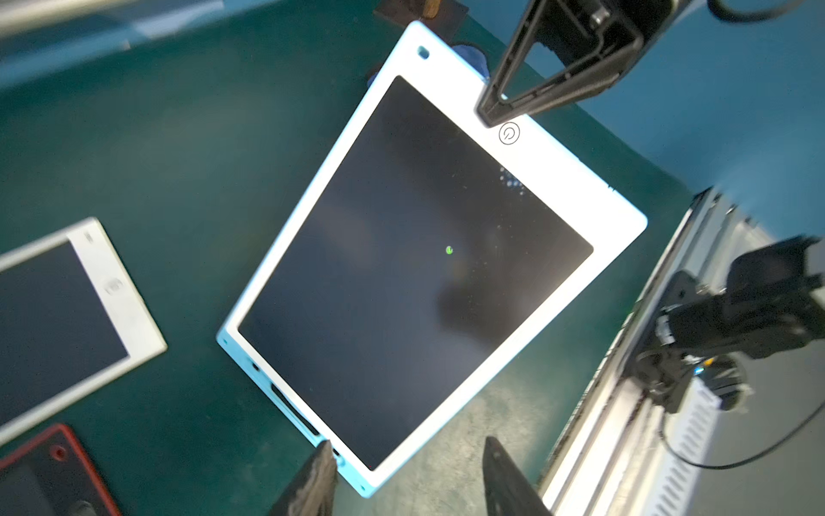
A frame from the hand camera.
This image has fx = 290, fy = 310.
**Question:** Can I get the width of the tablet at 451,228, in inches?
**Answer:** Approx. 7.3 inches.

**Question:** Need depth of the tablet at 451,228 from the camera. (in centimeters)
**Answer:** Approx. 19.1 centimeters.

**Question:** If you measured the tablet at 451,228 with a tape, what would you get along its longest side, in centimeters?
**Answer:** Approx. 28.5 centimeters.

